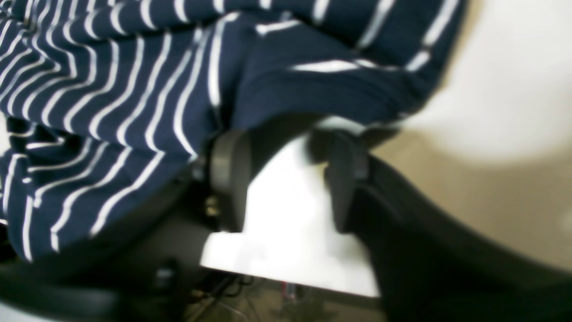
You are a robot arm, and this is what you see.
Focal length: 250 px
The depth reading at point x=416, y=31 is 0.11 m.
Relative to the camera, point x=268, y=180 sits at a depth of 0.17 m.
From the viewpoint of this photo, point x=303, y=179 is 0.16 m away.
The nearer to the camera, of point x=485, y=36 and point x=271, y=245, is point x=485, y=36.
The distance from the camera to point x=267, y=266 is 0.18 m.
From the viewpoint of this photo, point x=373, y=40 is 0.11 m away.
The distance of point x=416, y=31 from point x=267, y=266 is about 0.17 m.
